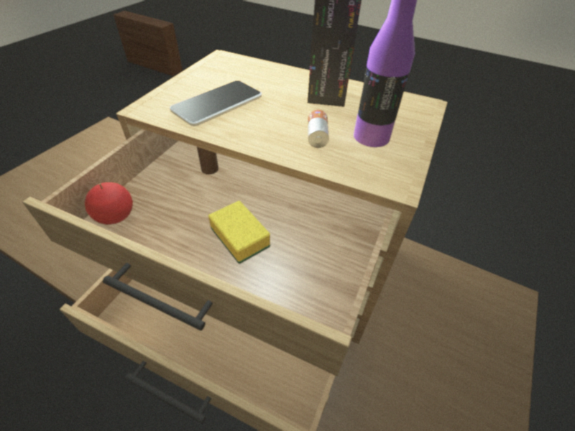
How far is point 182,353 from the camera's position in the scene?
627mm

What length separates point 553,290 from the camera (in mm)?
1884

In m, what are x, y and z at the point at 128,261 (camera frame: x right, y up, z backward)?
(-0.208, -0.061, -0.449)

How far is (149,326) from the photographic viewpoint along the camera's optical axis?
66.0 cm

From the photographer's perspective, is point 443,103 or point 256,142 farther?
point 443,103

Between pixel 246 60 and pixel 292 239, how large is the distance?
1.475ft

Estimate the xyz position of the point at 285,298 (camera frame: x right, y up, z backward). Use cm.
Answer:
(-0.2, -11.4, -47.4)

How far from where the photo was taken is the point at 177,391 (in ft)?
4.87

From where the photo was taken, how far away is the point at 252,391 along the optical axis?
0.59 metres

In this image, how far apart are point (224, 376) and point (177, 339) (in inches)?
4.59

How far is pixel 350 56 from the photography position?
1.860 ft

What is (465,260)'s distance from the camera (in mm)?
2009

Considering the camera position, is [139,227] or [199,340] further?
[199,340]

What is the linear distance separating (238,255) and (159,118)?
28.4 cm

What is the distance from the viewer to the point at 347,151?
53.8 centimetres

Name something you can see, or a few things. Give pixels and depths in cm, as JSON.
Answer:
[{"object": "sponge", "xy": [239, 231], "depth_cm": 51.1}, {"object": "battery", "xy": [318, 128], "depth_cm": 52.1}, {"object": "phone", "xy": [215, 103], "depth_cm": 61.5}]

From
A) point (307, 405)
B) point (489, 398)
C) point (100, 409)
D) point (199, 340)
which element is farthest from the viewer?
point (100, 409)

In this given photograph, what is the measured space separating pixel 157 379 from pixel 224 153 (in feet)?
4.45
